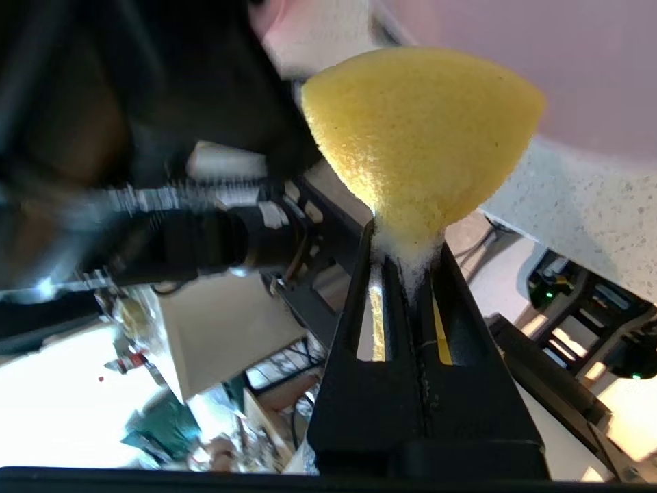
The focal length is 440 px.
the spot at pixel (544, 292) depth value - 101.7 centimeters
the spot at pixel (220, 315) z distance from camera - 205.2 centimeters
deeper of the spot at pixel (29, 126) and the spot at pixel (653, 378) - the spot at pixel (653, 378)
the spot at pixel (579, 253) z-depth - 29.5 centimeters
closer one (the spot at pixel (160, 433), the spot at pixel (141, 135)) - the spot at pixel (141, 135)
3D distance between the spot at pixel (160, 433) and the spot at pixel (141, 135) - 423.0 centimeters
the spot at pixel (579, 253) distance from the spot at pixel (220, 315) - 190.3 centimeters
